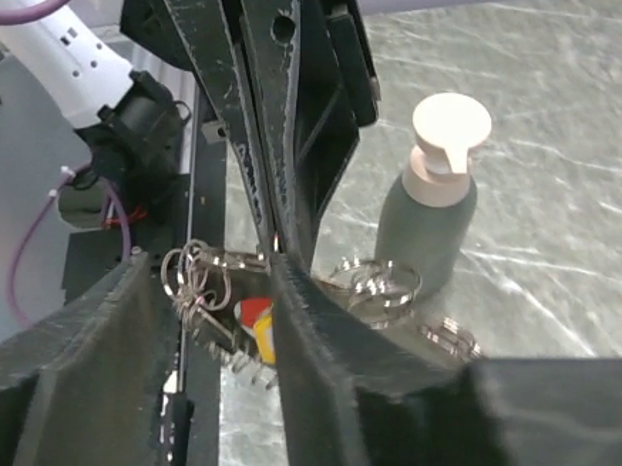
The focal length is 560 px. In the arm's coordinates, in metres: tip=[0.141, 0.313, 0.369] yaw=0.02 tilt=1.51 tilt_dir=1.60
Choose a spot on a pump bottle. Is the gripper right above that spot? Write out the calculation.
Pump bottle: at (431, 201)
Spot straight below the gripper: (236, 342)
Offset right in the picture ≈ 0.118 m
Offset up in the picture ≈ 0.157 m
Picture right, in the arm's axes = (cos(yaw), sin(yaw)) = (cos(0.02), sin(0.02)) = (1.000, 0.020)
Picture up, in the arm's axes = (-sin(yaw), cos(yaw)) = (-0.020, 1.000)
Move = offset right × picture right + offset up × picture up = 0.118 × (1.000, 0.020) + 0.157 × (-0.020, 1.000) = (0.115, 0.159) m
New position = tip + move = (0.141, 0.313) + (0.115, 0.159) = (0.256, 0.472) m
Distance to move = √(0.115² + 0.159²) = 0.196 m
Lined up (within 0.02 m)? 0.196 ≥ 0.02, so no
